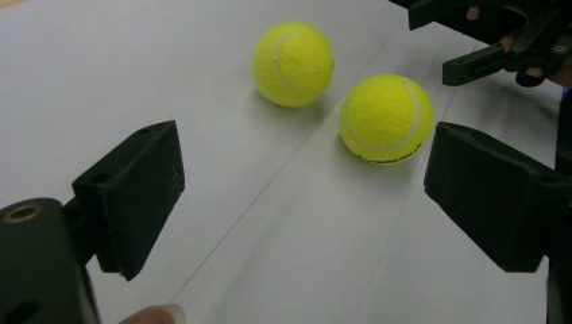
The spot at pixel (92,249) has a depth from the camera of 3 in.
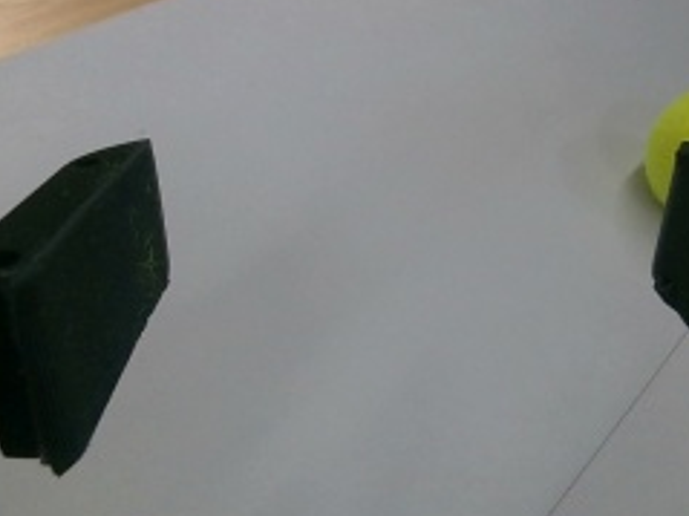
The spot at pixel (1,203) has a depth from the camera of 10 in.
